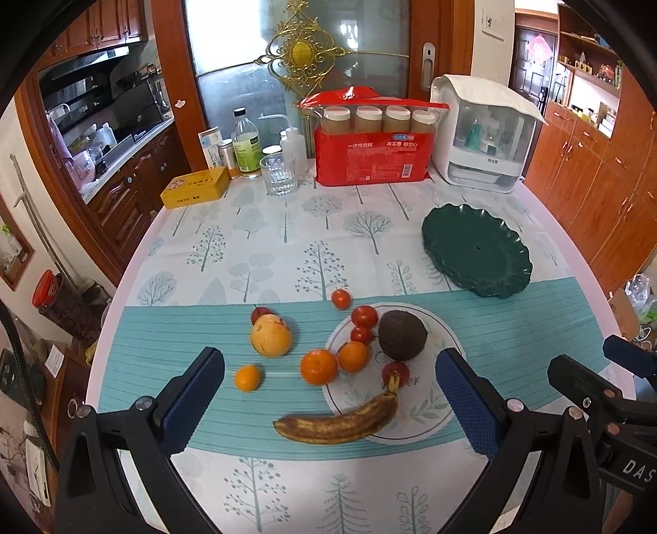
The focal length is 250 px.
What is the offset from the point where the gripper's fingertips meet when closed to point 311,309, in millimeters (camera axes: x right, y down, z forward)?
(-22, 11, 244)

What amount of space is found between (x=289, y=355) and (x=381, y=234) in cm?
27.9

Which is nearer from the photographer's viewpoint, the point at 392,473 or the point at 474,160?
the point at 392,473

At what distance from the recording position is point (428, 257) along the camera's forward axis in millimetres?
428

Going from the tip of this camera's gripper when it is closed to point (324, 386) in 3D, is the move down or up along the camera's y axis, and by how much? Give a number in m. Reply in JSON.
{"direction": "down", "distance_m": 0.103}

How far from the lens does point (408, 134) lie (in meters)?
0.469

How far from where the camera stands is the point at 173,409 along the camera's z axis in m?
0.065

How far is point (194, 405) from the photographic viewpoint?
78mm

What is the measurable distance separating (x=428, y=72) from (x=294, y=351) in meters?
0.776

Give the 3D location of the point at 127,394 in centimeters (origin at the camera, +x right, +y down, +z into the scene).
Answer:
(-32.3, 18.8, 27.9)

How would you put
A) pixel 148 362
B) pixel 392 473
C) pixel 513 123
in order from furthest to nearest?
pixel 513 123
pixel 148 362
pixel 392 473

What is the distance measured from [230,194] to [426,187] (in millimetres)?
498

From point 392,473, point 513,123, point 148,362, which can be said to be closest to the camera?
point 392,473

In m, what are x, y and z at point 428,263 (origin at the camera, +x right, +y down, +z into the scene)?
(0.179, -0.027, 0.421)

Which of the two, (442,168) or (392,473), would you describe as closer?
(392,473)

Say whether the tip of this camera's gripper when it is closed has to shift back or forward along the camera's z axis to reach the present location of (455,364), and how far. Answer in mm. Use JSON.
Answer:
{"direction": "back", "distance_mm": 39}

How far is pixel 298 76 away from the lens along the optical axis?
1.696 feet

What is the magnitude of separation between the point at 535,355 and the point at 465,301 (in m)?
0.162

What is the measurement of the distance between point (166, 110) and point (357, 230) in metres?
2.176

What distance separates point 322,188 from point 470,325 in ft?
1.439

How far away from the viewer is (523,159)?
466 mm

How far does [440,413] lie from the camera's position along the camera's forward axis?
266 millimetres

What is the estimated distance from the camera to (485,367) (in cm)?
29.6

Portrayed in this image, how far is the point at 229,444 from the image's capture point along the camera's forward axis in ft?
0.825

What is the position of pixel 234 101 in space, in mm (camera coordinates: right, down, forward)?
(-266, -507, 557)

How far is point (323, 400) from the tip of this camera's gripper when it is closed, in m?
0.198
